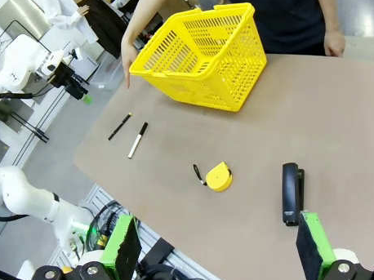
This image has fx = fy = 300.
Query: Looking at this photo, what's the depth of the stapler located at (291, 192)? Answer in centimeters. Just the number.
Result: 51.5
Query: I need to know: is the surface at (59, 209) over 55 cm from the camera?
Result: Yes.
Query: need distance the stapler located at (291, 192) to the surface at (60, 191)
Answer in centimeters. Just the number.
Result: 304.5
